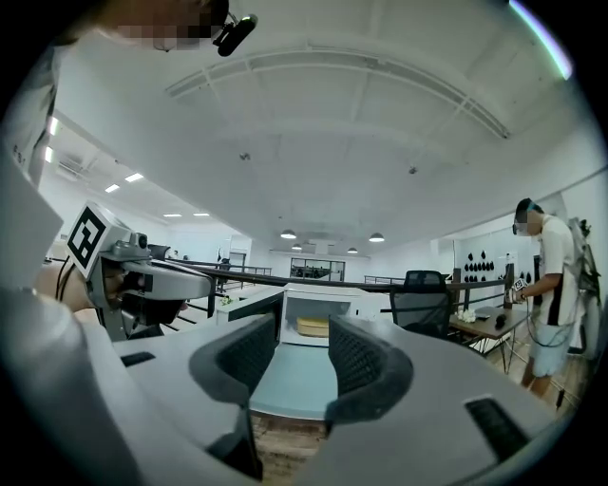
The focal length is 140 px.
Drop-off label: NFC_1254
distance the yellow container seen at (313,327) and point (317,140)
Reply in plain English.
~306 centimetres
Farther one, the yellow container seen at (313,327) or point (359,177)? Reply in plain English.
Point (359,177) sits farther back.
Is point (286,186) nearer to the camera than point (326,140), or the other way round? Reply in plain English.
It's point (326,140).
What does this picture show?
A fisheye view past two gripper jaws into a bright white room, with a person standing at a table on the right and another person partly visible at the upper left.
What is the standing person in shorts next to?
They are next to a table.
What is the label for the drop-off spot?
NFC_1254
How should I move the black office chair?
Hold it by the backrest and move it slowly, keeping it clear of the table and railing.
